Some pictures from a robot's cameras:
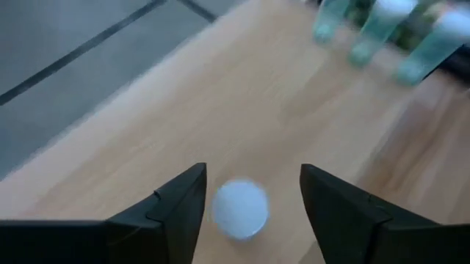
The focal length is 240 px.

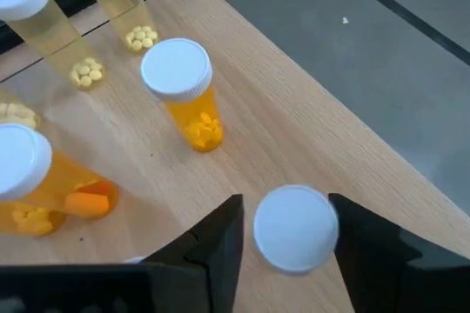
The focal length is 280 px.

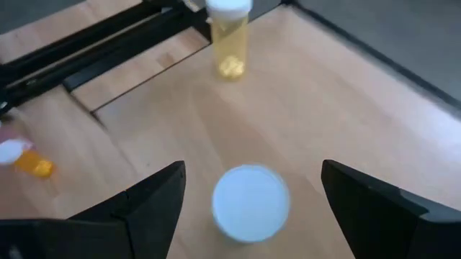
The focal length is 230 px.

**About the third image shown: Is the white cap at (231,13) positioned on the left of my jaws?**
yes

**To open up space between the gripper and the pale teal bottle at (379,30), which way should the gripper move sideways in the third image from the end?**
left

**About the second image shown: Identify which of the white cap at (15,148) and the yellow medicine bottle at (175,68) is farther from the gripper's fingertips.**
white cap

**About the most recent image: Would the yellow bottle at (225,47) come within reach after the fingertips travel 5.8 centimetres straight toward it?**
no

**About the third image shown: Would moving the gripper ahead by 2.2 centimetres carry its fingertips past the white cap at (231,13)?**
no

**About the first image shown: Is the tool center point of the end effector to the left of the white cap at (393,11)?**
yes

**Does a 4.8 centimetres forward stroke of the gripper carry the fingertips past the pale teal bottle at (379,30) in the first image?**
no

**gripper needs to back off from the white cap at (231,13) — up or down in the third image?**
down

